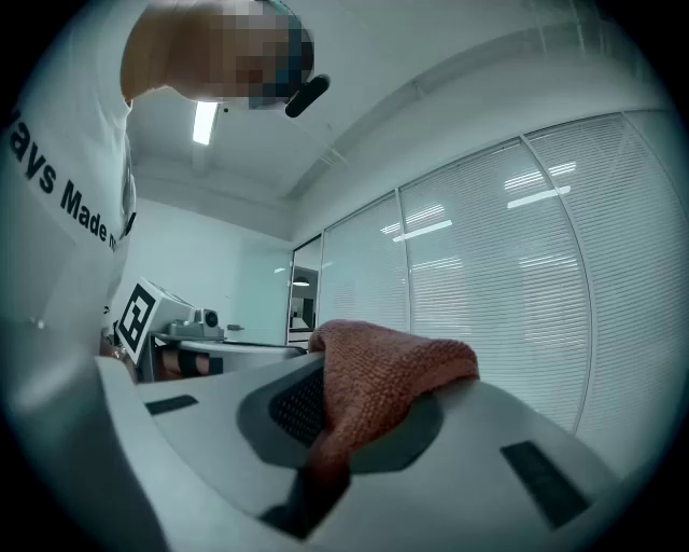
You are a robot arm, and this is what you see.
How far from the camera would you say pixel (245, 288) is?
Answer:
About 213.8 centimetres from the camera.
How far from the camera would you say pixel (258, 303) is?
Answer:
About 221.8 centimetres from the camera.
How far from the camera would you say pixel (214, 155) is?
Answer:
About 178.5 centimetres from the camera.
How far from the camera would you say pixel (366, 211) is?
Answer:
About 154.9 centimetres from the camera.
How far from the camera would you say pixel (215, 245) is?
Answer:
About 194.5 centimetres from the camera.
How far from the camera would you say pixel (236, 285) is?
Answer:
About 205.7 centimetres from the camera.
